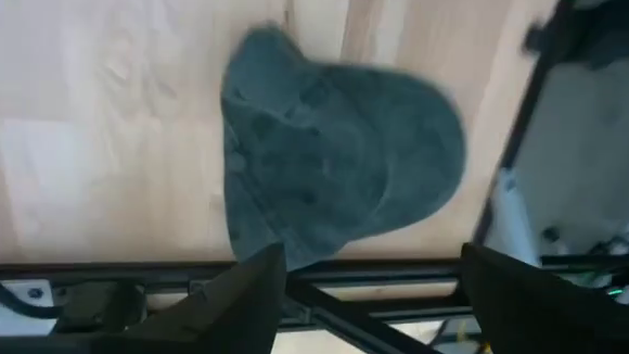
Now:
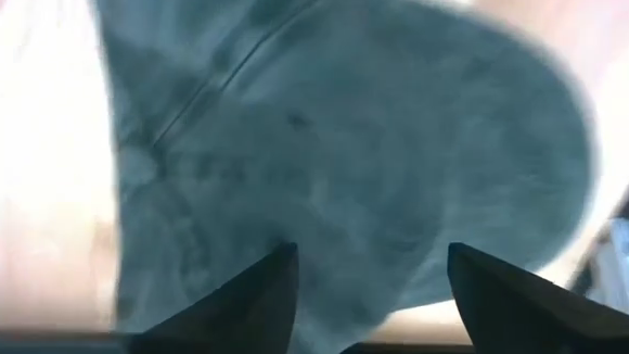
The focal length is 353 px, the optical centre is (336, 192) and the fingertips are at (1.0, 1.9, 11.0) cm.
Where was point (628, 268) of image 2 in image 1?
[507, 199]
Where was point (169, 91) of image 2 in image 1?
[250, 123]
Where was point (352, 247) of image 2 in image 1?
[345, 192]
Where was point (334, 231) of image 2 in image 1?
[336, 185]
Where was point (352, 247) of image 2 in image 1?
[345, 192]
